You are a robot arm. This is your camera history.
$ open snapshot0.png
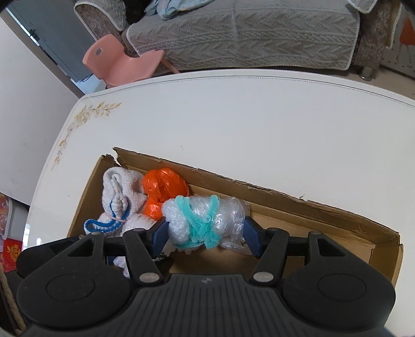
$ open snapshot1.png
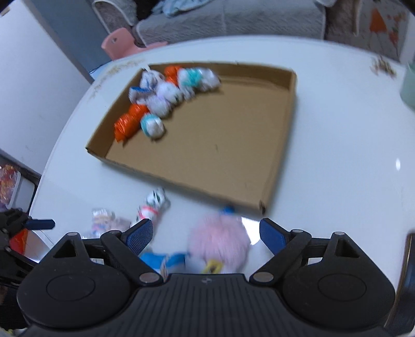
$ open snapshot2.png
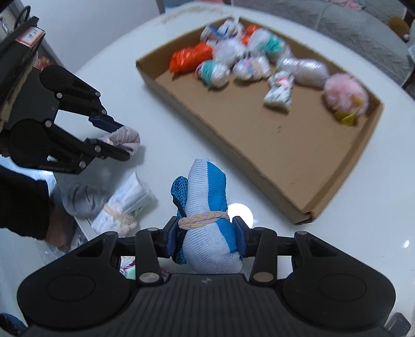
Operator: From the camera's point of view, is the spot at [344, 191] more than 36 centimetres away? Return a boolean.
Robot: False
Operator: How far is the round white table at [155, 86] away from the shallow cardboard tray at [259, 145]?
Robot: 16 centimetres.
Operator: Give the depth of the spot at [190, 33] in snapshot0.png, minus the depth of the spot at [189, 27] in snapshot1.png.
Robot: -11 centimetres.
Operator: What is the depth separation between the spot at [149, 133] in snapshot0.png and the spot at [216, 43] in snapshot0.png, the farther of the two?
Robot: 36 centimetres.
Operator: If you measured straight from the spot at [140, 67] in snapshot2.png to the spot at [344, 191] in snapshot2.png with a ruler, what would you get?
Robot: 32 centimetres.
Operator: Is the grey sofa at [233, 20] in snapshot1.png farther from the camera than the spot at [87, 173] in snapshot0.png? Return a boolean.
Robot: True
